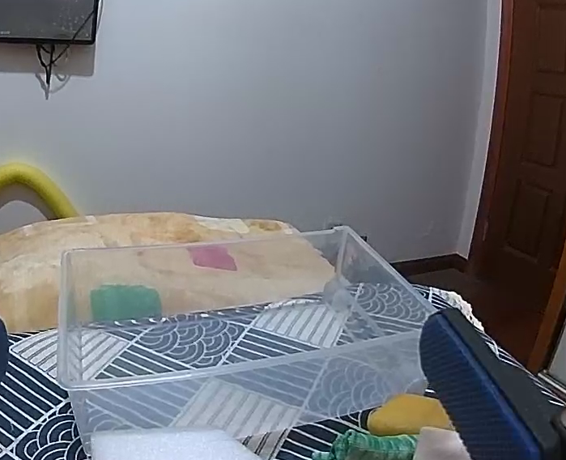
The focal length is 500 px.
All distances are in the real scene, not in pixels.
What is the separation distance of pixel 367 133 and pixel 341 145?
0.14 metres

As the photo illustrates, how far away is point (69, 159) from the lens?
5.055ft

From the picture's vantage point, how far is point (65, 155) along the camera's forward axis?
1.53 meters

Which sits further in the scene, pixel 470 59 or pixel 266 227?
pixel 470 59

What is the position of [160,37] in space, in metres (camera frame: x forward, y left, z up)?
(1.548, 0.403, 0.644)

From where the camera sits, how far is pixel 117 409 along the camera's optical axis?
10.43 inches

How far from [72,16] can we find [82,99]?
0.28m

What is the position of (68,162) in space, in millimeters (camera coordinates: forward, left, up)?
(1542, 713, 218)

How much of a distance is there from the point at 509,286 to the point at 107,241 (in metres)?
2.03

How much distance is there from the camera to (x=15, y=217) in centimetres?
150.8

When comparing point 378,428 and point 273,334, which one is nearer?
point 378,428

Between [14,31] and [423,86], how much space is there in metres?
1.69

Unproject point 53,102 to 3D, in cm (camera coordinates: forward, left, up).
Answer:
(145.4, 74.2, 40.7)

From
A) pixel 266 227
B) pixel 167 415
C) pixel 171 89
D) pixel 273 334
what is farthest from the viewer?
pixel 171 89

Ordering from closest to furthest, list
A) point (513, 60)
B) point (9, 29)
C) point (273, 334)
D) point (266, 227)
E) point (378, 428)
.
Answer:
point (378, 428)
point (273, 334)
point (266, 227)
point (9, 29)
point (513, 60)

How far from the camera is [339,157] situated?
2.04m

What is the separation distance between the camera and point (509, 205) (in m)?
2.24

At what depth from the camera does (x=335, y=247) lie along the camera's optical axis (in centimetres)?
46.4

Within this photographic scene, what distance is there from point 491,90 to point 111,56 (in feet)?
5.92

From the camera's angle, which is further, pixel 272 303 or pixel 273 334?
pixel 272 303

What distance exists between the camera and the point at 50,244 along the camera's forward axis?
0.80 m

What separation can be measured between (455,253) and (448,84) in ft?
2.93

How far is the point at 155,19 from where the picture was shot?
151.8 centimetres
